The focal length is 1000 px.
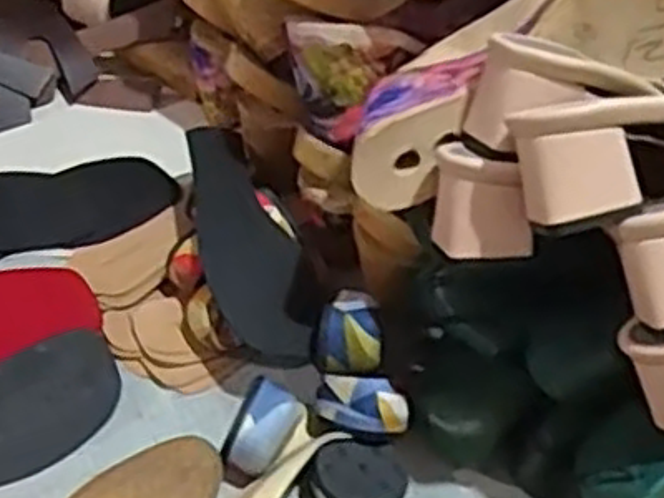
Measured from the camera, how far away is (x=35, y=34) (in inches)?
34.93

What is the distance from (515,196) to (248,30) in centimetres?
29.7

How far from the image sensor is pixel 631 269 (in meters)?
0.535

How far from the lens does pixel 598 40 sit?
2.100 feet

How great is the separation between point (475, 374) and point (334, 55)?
0.229 meters

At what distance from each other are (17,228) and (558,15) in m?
0.423

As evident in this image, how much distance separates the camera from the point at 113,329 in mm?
728

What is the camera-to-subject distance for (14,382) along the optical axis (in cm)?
67.3

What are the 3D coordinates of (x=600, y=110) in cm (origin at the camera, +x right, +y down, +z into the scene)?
(12.9, -6.8, 51.5)

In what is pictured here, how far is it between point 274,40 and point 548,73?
0.850 feet

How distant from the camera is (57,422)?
66.4cm

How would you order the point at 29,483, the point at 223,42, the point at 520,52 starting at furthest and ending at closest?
the point at 223,42
the point at 29,483
the point at 520,52

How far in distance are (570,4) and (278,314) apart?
0.276m

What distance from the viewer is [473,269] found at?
2.167 ft

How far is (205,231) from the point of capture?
2.460 ft

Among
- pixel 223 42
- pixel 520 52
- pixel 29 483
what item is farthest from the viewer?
pixel 223 42

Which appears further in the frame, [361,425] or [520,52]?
[361,425]

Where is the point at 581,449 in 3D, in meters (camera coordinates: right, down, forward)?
(0.150, 0.122, 0.635)

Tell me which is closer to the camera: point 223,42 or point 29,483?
point 29,483

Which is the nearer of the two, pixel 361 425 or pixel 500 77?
pixel 500 77

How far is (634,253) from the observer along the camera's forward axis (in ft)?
1.731

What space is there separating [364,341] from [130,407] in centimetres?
16.8

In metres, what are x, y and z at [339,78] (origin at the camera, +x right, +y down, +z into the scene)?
(0.004, -0.114, 0.679)
